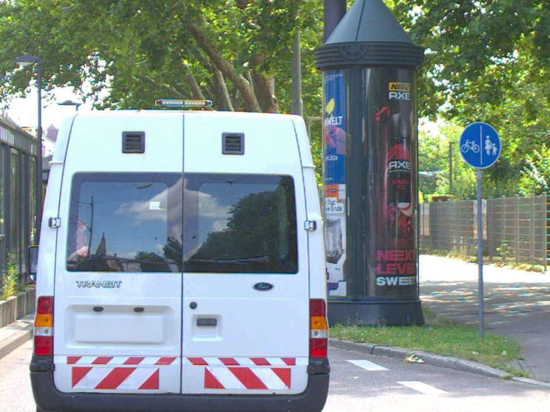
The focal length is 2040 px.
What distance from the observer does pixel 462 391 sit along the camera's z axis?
2061 centimetres

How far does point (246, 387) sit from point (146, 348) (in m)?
0.67

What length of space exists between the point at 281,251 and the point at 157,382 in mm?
2854

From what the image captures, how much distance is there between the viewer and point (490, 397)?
1981cm

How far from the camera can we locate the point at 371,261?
31060mm

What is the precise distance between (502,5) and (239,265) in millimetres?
19821

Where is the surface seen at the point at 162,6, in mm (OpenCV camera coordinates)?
(-2378, -4221, 43502)

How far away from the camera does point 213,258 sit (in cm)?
1515

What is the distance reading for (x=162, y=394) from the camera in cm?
1254

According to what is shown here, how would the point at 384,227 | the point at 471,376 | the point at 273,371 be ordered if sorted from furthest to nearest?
the point at 384,227
the point at 471,376
the point at 273,371

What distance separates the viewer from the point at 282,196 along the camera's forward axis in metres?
15.2

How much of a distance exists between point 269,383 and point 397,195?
1856cm

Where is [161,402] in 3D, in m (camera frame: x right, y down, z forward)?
(-0.70, 1.20, 12.55)

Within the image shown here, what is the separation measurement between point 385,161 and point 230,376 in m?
18.5

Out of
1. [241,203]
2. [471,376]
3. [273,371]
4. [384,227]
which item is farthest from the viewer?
[384,227]

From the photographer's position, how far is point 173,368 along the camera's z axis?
12578 mm

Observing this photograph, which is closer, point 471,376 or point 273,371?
point 273,371

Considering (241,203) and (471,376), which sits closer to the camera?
(241,203)

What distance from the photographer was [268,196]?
50.0ft

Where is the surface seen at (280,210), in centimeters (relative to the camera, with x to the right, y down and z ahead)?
(4, 3, 1532)

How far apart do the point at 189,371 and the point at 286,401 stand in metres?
0.63

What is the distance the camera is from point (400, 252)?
31084 millimetres

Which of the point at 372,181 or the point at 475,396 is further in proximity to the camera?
the point at 372,181
